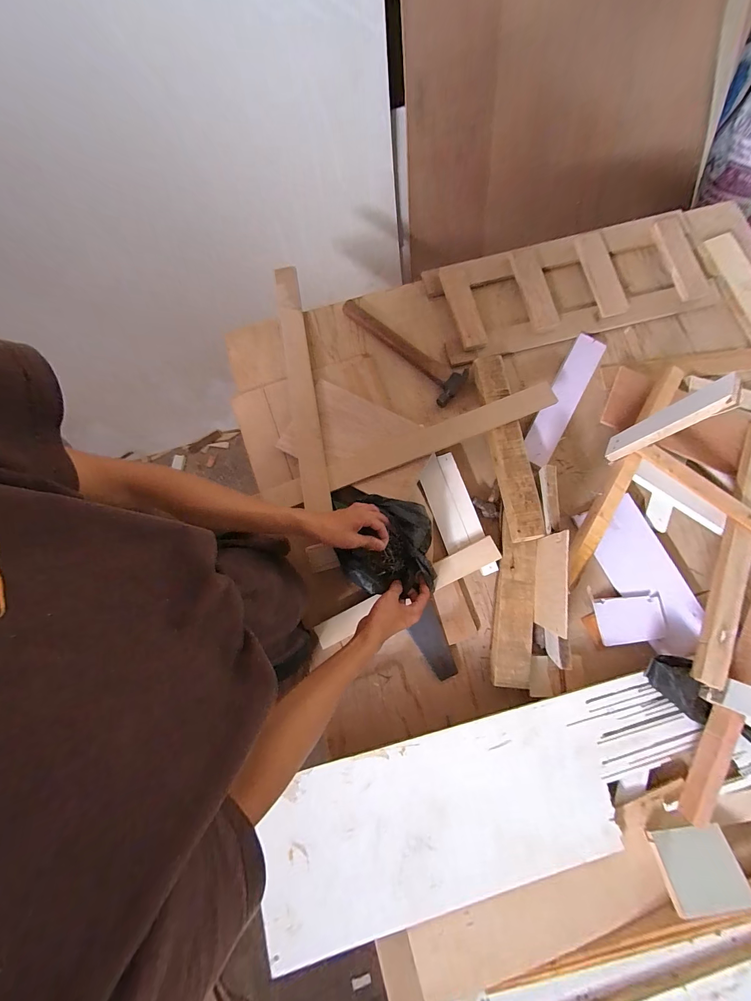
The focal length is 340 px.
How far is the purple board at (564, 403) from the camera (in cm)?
68.9
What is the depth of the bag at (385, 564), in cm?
60.5
